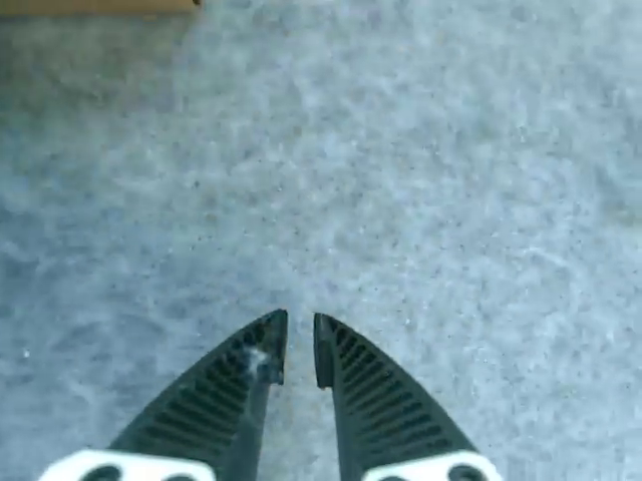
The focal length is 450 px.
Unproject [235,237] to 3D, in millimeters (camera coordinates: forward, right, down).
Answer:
(128, -28, -1)

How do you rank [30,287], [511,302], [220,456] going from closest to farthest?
[220,456] → [30,287] → [511,302]

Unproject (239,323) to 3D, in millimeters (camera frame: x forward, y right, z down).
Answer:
(127, -26, 23)

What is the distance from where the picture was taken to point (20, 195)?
0.118 m

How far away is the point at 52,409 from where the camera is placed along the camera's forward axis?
11.7cm

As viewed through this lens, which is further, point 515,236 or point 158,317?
point 515,236

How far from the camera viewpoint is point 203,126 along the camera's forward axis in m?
0.128

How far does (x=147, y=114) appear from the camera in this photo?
4.92 inches

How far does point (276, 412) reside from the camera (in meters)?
0.128

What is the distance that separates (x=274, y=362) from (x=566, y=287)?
10.1cm

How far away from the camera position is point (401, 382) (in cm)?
9.8

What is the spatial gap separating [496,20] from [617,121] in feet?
0.180

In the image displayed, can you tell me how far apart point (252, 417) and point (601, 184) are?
0.442 feet

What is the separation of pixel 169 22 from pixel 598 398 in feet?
0.576

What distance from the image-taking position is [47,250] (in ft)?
0.390

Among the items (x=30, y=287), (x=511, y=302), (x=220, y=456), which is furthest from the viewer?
(x=511, y=302)

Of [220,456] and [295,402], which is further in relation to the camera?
[295,402]

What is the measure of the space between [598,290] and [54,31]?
181mm

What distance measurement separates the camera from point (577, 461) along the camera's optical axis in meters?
0.145

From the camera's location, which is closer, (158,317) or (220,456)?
(220,456)

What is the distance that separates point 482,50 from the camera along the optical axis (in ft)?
0.479

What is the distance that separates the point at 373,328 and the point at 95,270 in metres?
0.079

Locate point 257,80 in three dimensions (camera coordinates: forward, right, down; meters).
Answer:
(0.131, -0.022, -0.046)
